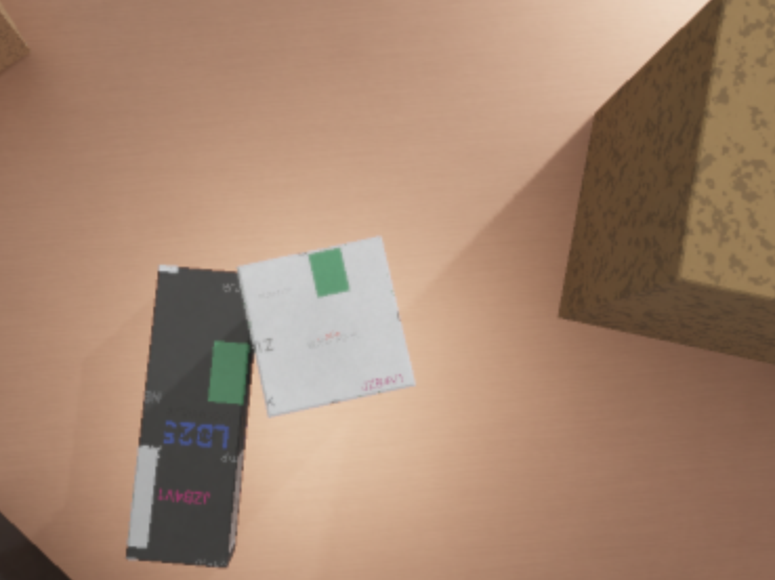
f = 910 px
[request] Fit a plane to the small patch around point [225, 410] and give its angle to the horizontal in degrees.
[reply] 0 deg
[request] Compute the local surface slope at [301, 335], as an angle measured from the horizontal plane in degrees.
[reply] 0 deg
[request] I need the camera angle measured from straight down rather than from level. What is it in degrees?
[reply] 9 deg
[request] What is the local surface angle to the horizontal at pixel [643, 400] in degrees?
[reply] 0 deg
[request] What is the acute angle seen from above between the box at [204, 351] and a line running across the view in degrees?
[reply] 85 deg
